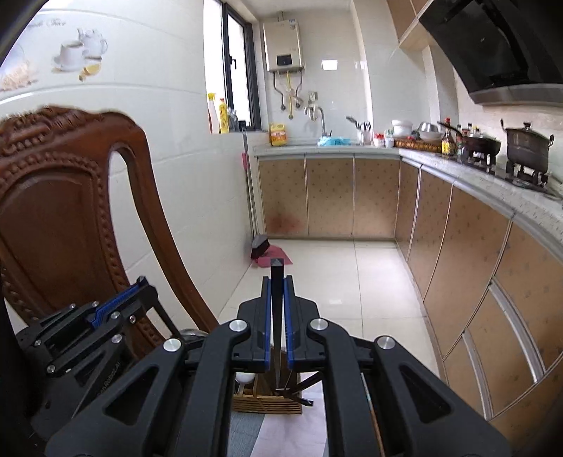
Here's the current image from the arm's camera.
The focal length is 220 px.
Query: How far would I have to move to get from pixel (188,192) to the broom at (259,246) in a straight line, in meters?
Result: Straight line: 0.769 meters.
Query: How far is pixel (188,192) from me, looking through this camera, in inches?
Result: Around 36.0 inches.
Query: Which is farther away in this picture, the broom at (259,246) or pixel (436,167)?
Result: Looks like the broom at (259,246).
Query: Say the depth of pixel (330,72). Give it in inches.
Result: 66.6 inches from the camera.
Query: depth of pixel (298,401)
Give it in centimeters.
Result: Roughly 27.0 centimeters.
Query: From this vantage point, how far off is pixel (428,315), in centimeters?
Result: I'd say 89.9 centimeters.
